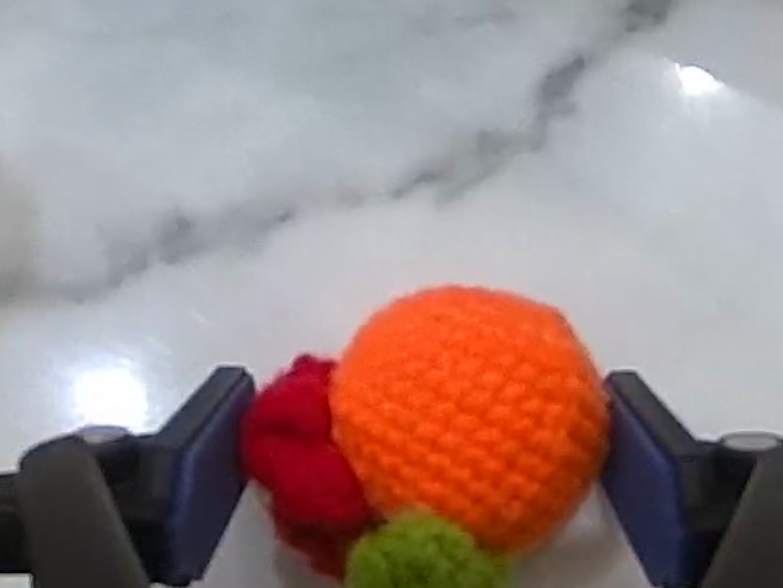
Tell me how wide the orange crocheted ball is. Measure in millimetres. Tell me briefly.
The width across the orange crocheted ball works out to 36 mm.

